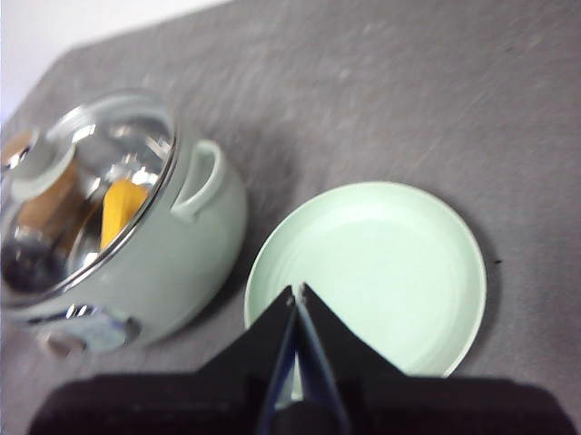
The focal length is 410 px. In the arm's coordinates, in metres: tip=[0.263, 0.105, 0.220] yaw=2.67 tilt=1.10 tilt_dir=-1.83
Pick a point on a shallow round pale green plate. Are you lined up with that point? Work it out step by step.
Shallow round pale green plate: at (390, 257)
Where the gripper would land, going straight down: (408, 433)
Offset right in the image ≈ 0.008 m, ignoring height (the point only appears left of the landing spot because of the viewpoint)
Offset up in the image ≈ 0.133 m
Image right, in the arm's axes = (cos(yaw), sin(yaw)) = (cos(2.67), sin(2.67)) = (-0.891, 0.454)
Image up, in the arm's axes = (-sin(yaw), cos(yaw)) = (-0.454, -0.891)
Move = offset right * image right + offset up * image up = 0.008 * (-0.891, 0.454) + 0.133 * (-0.454, -0.891) = (-0.068, -0.115) m
Target = tip + move = (0.263, 0.105) + (-0.068, -0.115) = (0.195, -0.010) m
Distance to move = sqrt((-0.068)^2 + (-0.115)^2) = 0.134 m
Lined up (within 0.02 m)? 0.134 >= 0.02, so no
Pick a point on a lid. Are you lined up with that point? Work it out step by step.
Lid: at (82, 178)
Where the gripper would land, going straight down: (408, 433)
Offset right in the image ≈ -0.309 m
Offset up in the image ≈ 0.262 m
Image right, in the arm's axes = (cos(yaw), sin(yaw)) = (cos(2.67), sin(2.67)) = (-0.891, 0.454)
Image up, in the arm's axes = (-sin(yaw), cos(yaw)) = (-0.454, -0.891)
Move = offset right * image right + offset up * image up = -0.309 * (-0.891, 0.454) + 0.262 * (-0.454, -0.891) = (0.156, -0.374) m
Target = tip + move = (0.263, 0.105) + (0.156, -0.374) = (0.419, -0.269) m
Distance to move = sqrt(0.156^2 + (-0.374)^2) = 0.405 m
Lined up (within 0.02 m)? 0.405 >= 0.02, so no
